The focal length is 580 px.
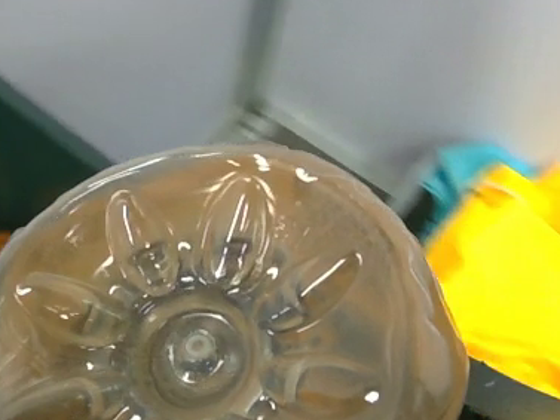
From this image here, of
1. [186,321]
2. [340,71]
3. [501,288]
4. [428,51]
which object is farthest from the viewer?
[340,71]

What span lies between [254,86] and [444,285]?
423 mm

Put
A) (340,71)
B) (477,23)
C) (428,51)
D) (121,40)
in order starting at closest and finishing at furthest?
(121,40), (477,23), (428,51), (340,71)

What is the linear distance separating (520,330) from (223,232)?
0.530m

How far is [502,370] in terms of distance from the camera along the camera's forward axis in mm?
537

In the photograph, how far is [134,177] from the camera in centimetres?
9.4

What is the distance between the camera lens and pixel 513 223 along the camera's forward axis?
61.2cm

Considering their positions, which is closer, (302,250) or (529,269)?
(302,250)

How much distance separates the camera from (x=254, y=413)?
74 millimetres

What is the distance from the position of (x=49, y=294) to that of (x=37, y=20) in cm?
37.6

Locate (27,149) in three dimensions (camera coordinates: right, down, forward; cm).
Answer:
(-15.7, -3.8, 35.1)

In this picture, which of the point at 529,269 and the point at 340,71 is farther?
the point at 340,71

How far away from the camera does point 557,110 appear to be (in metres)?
0.626

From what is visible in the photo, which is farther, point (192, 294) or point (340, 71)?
point (340, 71)

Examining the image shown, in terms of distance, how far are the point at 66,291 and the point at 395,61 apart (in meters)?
0.657

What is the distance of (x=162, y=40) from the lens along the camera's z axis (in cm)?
56.4

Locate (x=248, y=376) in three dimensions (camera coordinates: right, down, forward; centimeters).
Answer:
(-0.4, 2.2, 7.7)

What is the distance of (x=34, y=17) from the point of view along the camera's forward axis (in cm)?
39.4

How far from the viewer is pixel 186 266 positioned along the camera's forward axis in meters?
0.087

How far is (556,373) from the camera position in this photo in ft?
1.744

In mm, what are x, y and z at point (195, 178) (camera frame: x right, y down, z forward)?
(-14, -5, 95)
